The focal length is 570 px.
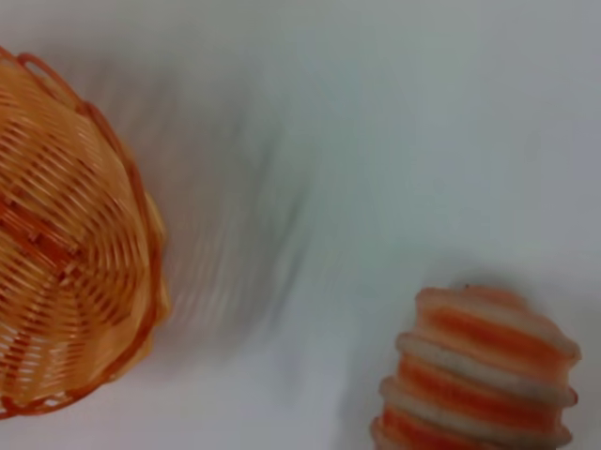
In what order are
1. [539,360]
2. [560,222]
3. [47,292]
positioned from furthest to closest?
1. [47,292]
2. [560,222]
3. [539,360]

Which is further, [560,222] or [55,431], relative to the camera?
[55,431]

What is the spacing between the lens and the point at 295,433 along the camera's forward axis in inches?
8.94

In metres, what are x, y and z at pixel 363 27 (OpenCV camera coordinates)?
(0.024, -0.084, 0.241)

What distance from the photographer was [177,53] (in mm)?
262

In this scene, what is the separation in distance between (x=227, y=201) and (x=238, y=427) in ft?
0.31

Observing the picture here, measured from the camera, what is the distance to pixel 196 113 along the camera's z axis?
256mm

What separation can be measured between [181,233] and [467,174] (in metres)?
0.12

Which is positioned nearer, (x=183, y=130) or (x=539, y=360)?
(x=539, y=360)

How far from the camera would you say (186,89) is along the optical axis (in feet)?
0.85

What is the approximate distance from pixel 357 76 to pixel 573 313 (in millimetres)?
125

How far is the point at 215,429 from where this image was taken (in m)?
0.23

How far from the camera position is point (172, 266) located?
249mm

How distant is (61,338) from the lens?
24.8cm

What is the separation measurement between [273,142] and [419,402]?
0.12 m

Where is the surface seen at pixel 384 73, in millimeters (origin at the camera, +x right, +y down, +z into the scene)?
(32, -63, 236)

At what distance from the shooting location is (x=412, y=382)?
0.19 m

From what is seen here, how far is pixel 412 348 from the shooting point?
19.2 cm

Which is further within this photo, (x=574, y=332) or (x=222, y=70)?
(x=222, y=70)

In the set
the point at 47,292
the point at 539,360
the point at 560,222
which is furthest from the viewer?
the point at 47,292

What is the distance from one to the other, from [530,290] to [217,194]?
0.434 feet

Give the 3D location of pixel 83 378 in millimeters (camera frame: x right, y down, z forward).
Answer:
(-86, 59, 220)
